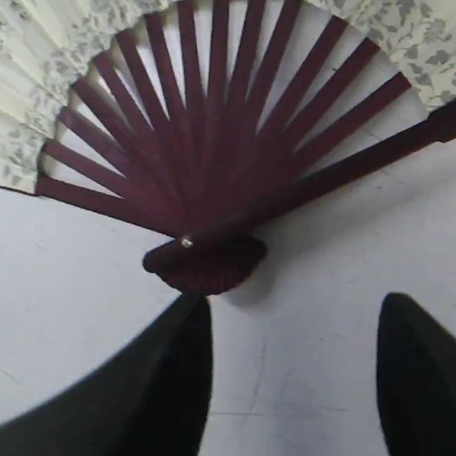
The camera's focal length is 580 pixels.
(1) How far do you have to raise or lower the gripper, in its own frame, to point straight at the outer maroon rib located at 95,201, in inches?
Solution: It's 1.3 inches down in the gripper's frame.
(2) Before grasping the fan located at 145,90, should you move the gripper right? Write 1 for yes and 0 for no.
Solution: 0
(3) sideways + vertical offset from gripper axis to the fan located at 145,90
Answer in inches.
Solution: It's 2.8 inches to the left and 0.9 inches up.
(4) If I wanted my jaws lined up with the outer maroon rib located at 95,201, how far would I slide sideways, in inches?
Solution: Just about 4.0 inches to the left.
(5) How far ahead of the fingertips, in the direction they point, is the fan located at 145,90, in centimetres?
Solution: Around 17.8 centimetres to go.
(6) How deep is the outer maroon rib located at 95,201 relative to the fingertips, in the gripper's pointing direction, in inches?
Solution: I'd say 6.9 inches.
